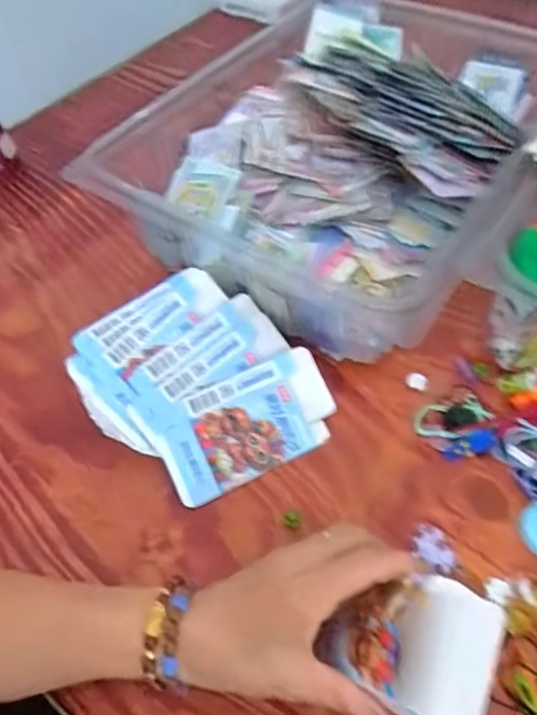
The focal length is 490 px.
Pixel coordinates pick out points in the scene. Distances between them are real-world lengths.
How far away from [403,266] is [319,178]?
0.406 feet

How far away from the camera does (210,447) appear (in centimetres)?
39.9

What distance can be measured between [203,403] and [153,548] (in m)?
0.118

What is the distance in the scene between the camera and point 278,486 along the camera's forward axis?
39.3 centimetres

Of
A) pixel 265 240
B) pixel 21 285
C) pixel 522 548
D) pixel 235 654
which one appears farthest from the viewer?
pixel 21 285

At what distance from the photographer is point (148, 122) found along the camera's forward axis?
1.596ft

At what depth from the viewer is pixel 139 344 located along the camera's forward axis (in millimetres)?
417

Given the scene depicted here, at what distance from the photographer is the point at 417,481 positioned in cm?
38.9

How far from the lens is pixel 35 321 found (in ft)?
1.653

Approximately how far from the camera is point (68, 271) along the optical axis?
0.559m

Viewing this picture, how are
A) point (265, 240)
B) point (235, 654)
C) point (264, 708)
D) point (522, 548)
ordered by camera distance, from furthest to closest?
1. point (265, 240)
2. point (522, 548)
3. point (264, 708)
4. point (235, 654)

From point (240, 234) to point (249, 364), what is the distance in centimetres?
13.8

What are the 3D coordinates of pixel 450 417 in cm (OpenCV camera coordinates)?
(15.5, 5.1, 41.4)

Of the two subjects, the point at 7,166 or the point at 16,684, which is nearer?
the point at 16,684

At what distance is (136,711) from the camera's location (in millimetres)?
316

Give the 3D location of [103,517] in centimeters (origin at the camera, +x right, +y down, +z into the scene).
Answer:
(-13.3, 12.9, 39.2)

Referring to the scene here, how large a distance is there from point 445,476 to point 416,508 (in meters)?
0.038

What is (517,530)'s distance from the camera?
0.364 meters

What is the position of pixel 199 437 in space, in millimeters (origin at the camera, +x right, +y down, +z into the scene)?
(-57, 66, 400)

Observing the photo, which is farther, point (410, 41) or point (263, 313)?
point (410, 41)

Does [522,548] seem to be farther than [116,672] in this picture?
Yes

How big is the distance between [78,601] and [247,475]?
149 mm

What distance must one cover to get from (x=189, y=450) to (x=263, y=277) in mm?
176
